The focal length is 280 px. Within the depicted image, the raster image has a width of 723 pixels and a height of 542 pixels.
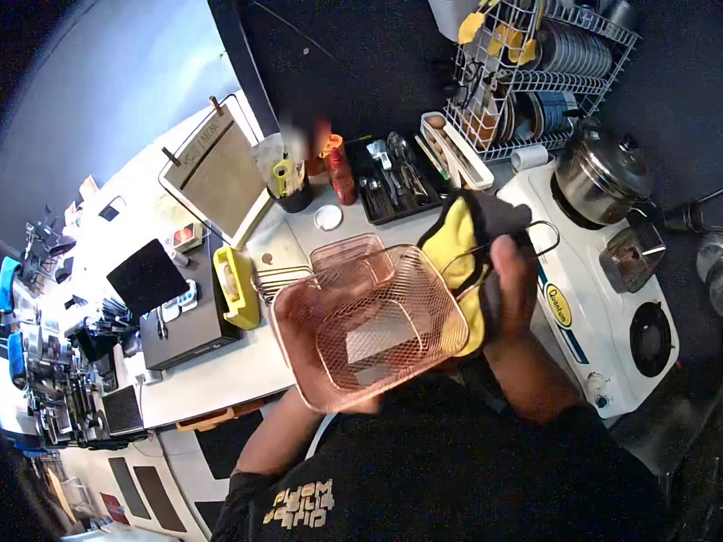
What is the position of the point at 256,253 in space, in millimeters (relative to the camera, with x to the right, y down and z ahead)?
(-293, -49, 736)

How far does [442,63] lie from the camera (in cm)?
79.5

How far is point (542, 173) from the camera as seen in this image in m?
0.603

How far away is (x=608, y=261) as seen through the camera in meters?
0.479

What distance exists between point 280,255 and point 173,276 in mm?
291

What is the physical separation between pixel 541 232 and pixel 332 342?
0.594m

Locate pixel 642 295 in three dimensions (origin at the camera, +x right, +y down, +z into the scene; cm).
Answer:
(77.0, 5.8, 46.8)

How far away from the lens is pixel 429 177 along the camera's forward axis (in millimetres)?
746

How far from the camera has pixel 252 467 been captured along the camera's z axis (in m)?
0.289

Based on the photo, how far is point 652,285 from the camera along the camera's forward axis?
0.460 m

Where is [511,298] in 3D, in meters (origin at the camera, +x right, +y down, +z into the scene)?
(0.115, 0.021, 0.191)

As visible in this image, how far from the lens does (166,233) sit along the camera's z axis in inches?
25.85

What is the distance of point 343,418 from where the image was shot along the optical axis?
27.7 cm

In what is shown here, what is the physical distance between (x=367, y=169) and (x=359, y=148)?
0.283 ft

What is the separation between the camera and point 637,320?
0.451m
